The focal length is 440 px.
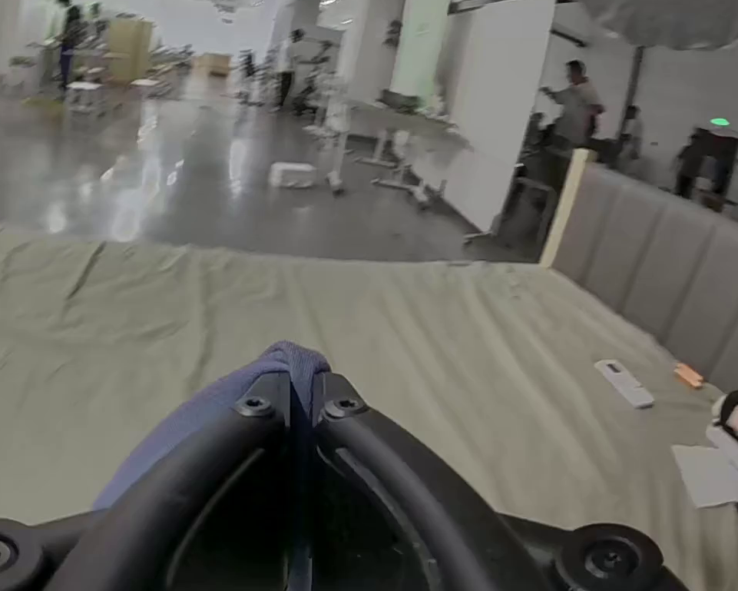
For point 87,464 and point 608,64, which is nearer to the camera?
point 87,464

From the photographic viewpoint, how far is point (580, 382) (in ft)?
2.648

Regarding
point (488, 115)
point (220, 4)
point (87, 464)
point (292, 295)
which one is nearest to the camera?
point (87, 464)

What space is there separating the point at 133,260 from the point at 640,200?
4.116ft

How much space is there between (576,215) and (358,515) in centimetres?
135.9

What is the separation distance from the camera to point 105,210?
2130 millimetres

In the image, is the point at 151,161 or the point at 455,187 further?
the point at 455,187

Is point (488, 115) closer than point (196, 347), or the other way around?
point (196, 347)

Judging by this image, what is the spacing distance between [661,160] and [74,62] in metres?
10.703

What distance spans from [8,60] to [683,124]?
11722mm

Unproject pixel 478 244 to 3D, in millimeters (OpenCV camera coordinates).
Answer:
(789, -344, 3083)

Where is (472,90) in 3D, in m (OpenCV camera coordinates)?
(0.916, -1.657, 3.323)

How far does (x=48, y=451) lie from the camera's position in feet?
1.293

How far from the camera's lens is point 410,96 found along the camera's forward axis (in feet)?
12.907

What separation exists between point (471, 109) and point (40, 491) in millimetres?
3651

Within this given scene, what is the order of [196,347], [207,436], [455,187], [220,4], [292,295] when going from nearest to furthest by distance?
[207,436]
[196,347]
[292,295]
[455,187]
[220,4]

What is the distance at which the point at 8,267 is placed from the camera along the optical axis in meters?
0.642

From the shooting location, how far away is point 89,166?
2658 mm

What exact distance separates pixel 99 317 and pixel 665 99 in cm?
1023.9

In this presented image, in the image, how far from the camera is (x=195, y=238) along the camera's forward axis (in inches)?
83.43

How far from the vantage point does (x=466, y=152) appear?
340.3cm

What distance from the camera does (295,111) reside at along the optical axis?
6569 millimetres

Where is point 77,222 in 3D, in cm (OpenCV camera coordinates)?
(-150.8, -31.5, 191.7)
